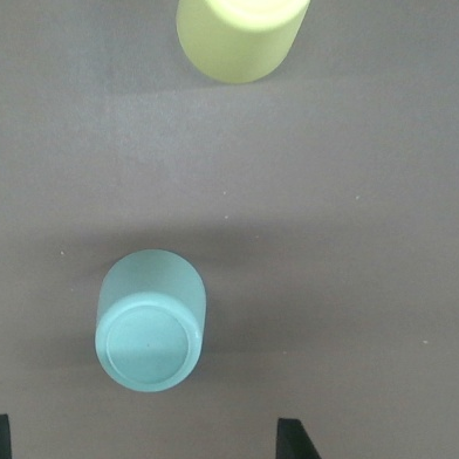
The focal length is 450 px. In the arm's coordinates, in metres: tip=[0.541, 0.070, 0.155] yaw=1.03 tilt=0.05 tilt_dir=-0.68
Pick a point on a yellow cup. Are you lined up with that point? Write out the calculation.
Yellow cup: at (238, 27)
Going straight down, the gripper lands at: (156, 353)
Error right in the picture ~ 0.042 m
Error up in the picture ~ 0.161 m
Picture right, in the arm's axes = (cos(yaw), sin(yaw)) = (cos(1.03), sin(1.03)) = (0.515, 0.857)
Picture up, in the arm's axes = (-sin(yaw), cos(yaw)) = (-0.857, 0.515)
Move = error right * picture right + error up * picture up = 0.042 * (0.515, 0.857) + 0.161 * (-0.857, 0.515) = (-0.116, 0.119) m
New position = tip + move = (0.541, 0.070) + (-0.116, 0.119) = (0.425, 0.189) m
Length of the move = sqrt((-0.116)**2 + 0.119**2) = 0.166 m
Lined up (within 0.02 m)? 0.166 >= 0.02, so no
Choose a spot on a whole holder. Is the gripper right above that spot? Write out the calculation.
Whole holder: at (152, 296)
Going straight down, the gripper lands at: (156, 353)
Error right in the picture ~ -0.001 m
Error up in the picture ~ 0.031 m
Picture right, in the arm's axes = (cos(yaw), sin(yaw)) = (cos(1.03), sin(1.03)) = (0.515, 0.857)
Picture up, in the arm's axes = (-sin(yaw), cos(yaw)) = (-0.857, 0.515)
Move = error right * picture right + error up * picture up = -0.001 * (0.515, 0.857) + 0.031 * (-0.857, 0.515) = (-0.027, 0.015) m
New position = tip + move = (0.541, 0.070) + (-0.027, 0.015) = (0.514, 0.085) m
Length of the move = sqrt((-0.027)**2 + 0.015**2) = 0.031 m
Lined up (within 0.02 m)? 0.031 >= 0.02, so no
